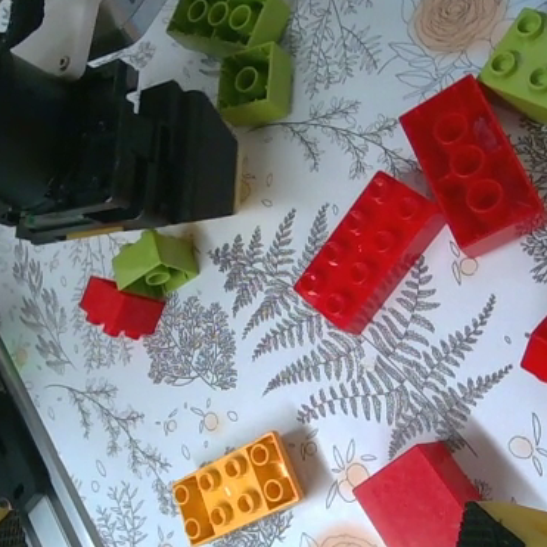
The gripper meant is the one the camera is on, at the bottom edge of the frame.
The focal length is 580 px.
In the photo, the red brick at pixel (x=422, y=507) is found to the right of the gripper.
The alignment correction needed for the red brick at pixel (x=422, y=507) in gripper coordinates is 6 centimeters right and 7 centimeters down.
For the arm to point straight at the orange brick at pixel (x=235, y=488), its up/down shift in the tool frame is 11 centimeters down.
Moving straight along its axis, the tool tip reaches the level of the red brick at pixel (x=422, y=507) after 8 centimeters.
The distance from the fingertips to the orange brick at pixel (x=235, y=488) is 17 centimeters.
